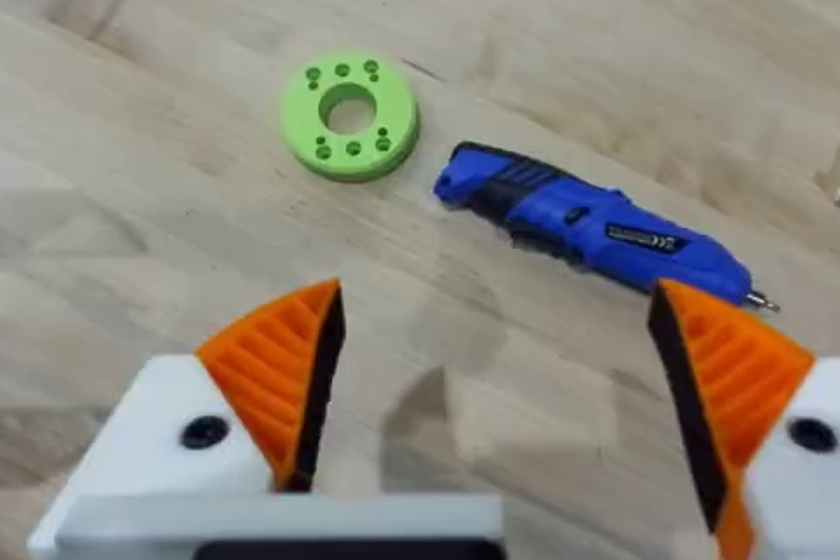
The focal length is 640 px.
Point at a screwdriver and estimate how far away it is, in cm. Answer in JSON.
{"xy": [590, 232], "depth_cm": 38.6}
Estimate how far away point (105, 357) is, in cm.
39.0
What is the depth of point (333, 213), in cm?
42.1
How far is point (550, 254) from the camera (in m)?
0.42
